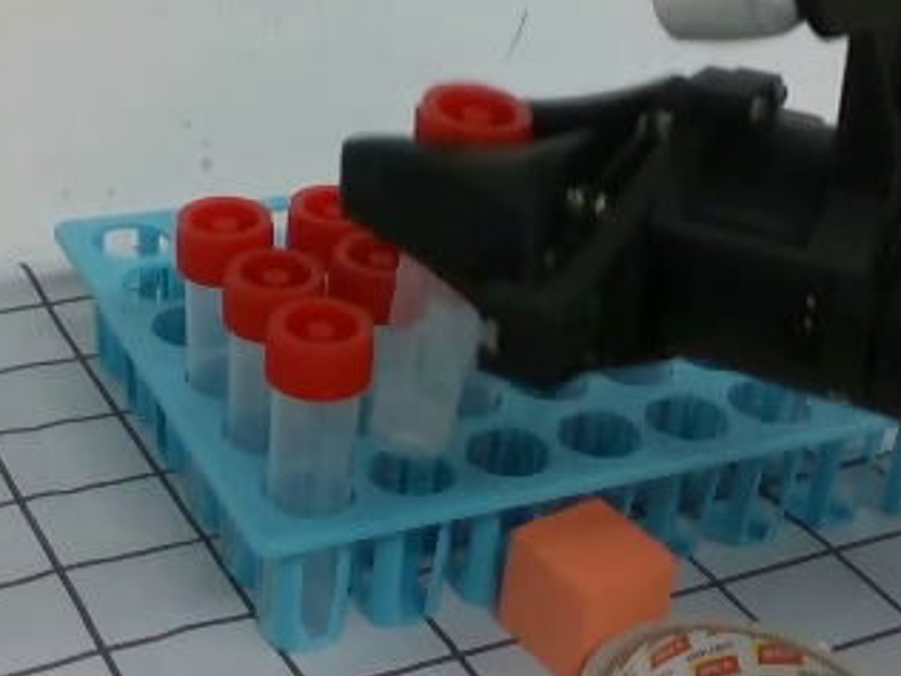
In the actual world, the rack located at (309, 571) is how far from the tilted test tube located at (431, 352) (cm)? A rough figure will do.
about 7 cm

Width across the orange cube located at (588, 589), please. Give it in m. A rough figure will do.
about 0.05 m

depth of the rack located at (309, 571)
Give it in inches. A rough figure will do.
about 19 in

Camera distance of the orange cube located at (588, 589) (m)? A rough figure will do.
about 0.49 m

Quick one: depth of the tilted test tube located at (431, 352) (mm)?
about 469 mm

